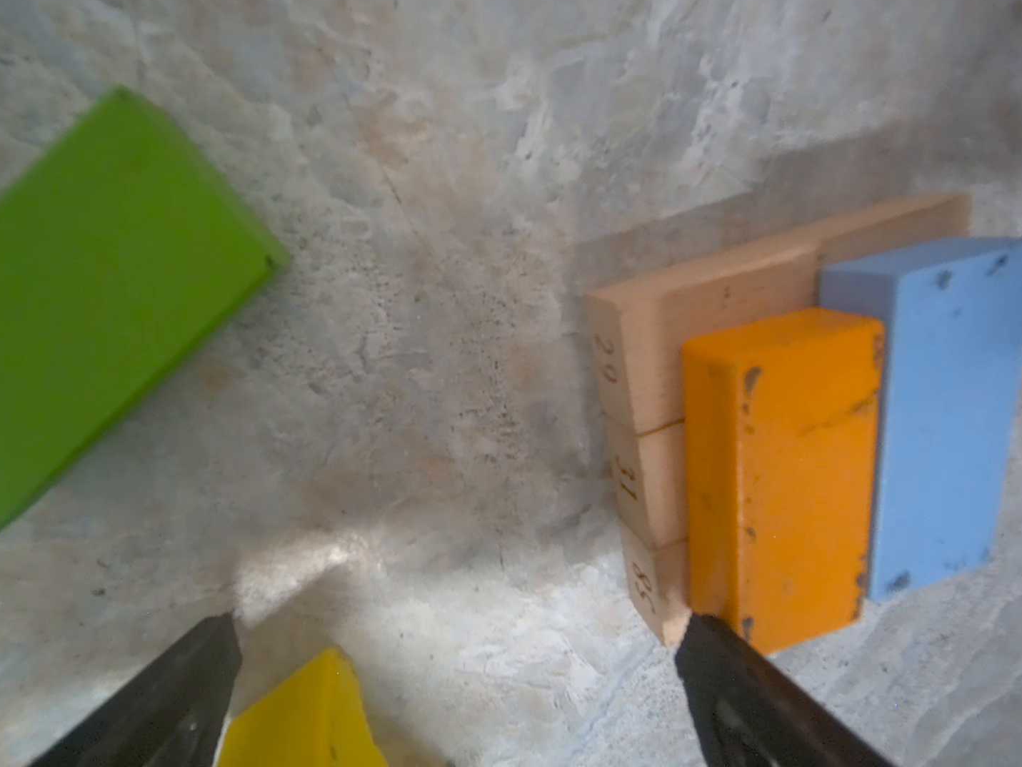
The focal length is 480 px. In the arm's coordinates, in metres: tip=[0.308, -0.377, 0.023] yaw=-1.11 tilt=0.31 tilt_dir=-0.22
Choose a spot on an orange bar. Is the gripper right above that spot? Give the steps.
Orange bar: at (781, 378)
Where the gripper would land: (443, 594)
Error right in the image: about 0.051 m
Error up in the image: about 0.051 m
Image right, in the arm's axes = (cos(yaw), sin(yaw)) = (cos(-1.11), sin(-1.11)) = (0.445, -0.896)
Image up, in the arm's axes = (-sin(yaw), cos(yaw)) = (0.896, 0.445)
Move = error right * image right + error up * image up = 0.051 * (0.445, -0.896) + 0.051 * (0.896, 0.445) = (0.068, -0.023) m
Goal = tip + move = (0.308, -0.377) + (0.068, -0.023) = (0.376, -0.400) m
Length of the move = sqrt(0.068^2 + (-0.023)^2) = 0.072 m
Lined up (within 0.02 m)? 0.072 >= 0.02, so no
